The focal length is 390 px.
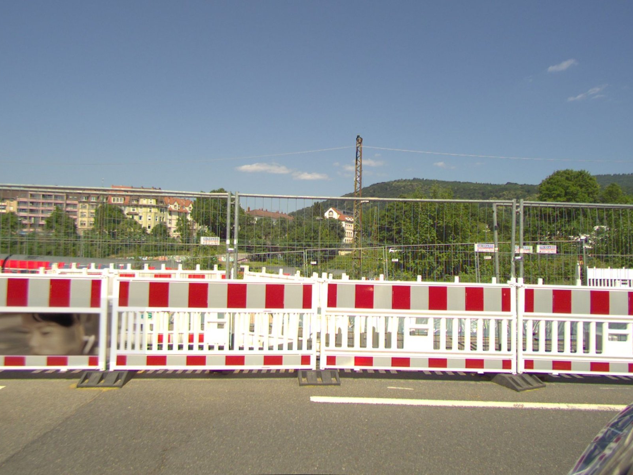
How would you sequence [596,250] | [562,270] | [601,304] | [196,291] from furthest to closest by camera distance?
[196,291] > [596,250] > [562,270] > [601,304]

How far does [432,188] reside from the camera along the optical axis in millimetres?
21395

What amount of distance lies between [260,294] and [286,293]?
1404mm

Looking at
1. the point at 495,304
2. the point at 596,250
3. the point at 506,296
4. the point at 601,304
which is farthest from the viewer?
the point at 596,250

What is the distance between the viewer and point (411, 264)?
21.4 meters

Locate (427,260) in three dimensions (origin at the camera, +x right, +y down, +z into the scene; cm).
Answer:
(556, 111, 2001)

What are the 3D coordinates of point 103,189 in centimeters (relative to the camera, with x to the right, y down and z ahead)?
(-3958, -857, 7137)

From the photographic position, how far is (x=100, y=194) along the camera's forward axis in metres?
70.9

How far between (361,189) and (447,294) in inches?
655

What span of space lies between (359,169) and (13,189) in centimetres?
2854

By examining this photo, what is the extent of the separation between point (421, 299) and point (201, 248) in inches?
598

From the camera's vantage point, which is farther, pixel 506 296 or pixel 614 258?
pixel 614 258

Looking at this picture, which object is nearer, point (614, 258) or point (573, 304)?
point (573, 304)

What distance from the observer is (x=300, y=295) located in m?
18.7

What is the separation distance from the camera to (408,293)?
16971 mm

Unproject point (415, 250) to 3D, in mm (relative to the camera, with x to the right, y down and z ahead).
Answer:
(5397, 676, 21555)

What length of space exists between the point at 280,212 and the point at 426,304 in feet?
35.8

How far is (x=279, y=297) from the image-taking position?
1800 centimetres

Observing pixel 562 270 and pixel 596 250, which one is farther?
pixel 596 250

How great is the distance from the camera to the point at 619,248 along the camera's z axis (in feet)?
65.0

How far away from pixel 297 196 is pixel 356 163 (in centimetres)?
2757

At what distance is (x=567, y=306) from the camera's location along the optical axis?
12.7 m

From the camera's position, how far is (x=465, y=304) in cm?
1412
